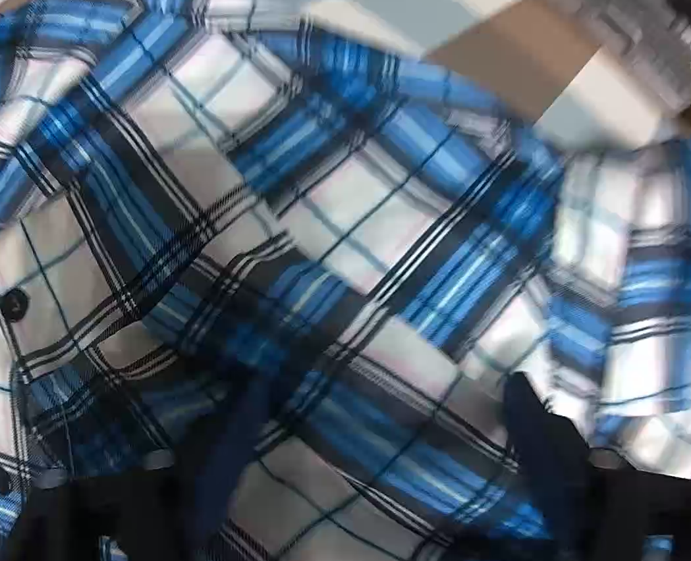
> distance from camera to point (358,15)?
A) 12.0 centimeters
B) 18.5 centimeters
B) 18.5 centimeters
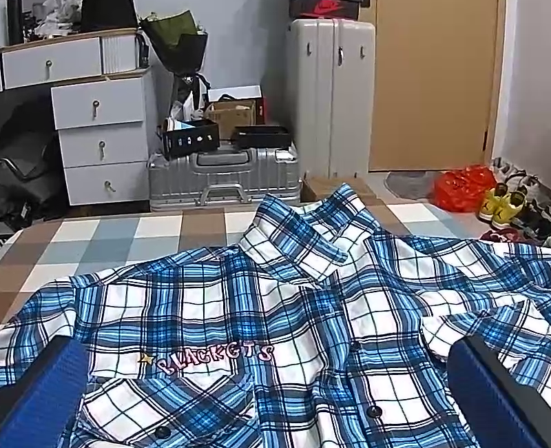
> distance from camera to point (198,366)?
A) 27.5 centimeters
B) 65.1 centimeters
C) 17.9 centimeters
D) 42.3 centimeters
A) 27.5 centimeters
